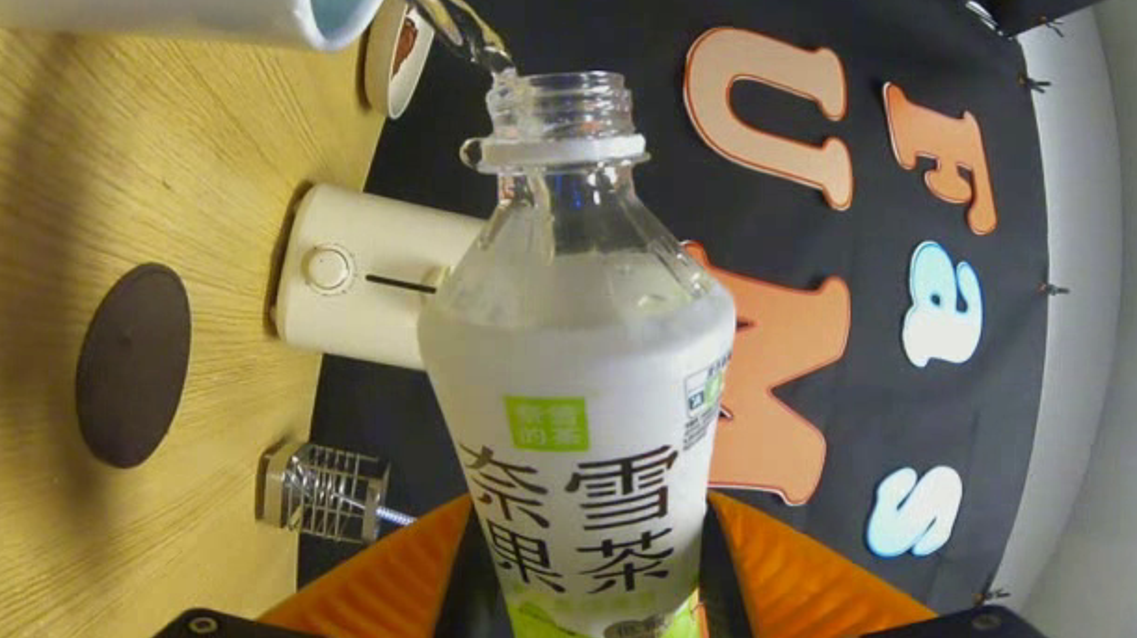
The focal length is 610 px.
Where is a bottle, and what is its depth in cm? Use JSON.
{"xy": [579, 317], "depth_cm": 8.6}
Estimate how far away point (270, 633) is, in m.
0.06
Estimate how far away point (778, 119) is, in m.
0.74
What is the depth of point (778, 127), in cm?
74.0
